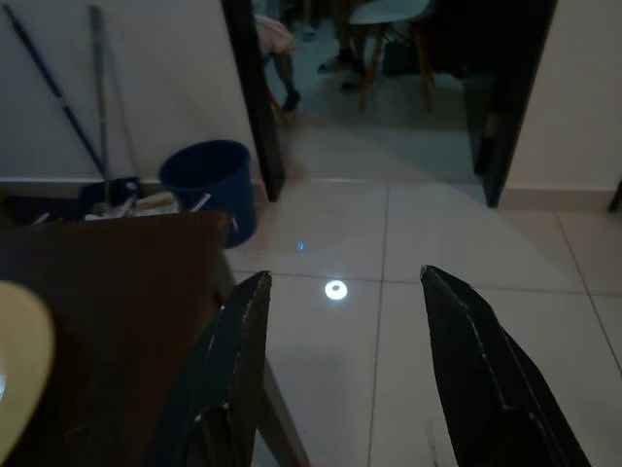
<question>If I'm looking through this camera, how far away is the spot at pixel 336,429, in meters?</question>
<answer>0.849</answer>
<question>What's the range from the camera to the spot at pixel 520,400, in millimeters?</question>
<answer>66</answer>
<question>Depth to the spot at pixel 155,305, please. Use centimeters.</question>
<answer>29.8</answer>
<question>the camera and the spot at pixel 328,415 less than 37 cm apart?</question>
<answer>no</answer>
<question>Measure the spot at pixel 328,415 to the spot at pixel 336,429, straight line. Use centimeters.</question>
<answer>3.3</answer>
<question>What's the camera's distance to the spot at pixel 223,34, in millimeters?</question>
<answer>1052</answer>
